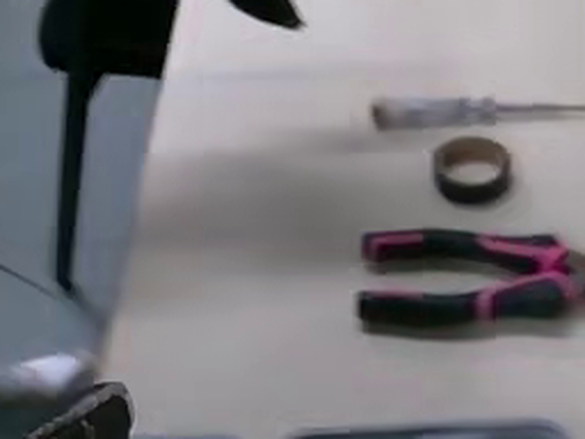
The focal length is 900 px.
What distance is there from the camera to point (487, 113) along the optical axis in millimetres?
506

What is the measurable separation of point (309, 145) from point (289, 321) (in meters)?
0.13

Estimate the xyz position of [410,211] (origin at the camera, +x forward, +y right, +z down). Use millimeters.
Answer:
(464, 61, -4)

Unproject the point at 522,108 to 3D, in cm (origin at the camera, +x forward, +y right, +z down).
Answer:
(50.7, 12.9, -6.2)

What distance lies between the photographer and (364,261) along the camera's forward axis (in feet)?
1.45

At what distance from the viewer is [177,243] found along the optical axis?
0.47 metres

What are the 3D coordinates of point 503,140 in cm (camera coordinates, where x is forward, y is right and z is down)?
(49.4, 11.6, -4.3)

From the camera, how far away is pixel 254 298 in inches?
17.14

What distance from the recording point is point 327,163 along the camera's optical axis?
49.8 centimetres

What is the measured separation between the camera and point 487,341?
39.8 cm

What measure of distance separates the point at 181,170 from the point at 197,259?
2.78 inches

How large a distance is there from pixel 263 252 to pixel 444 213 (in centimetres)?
9.4

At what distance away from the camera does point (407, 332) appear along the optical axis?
0.41m

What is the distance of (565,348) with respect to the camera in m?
0.39

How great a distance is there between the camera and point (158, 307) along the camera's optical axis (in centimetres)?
43.9
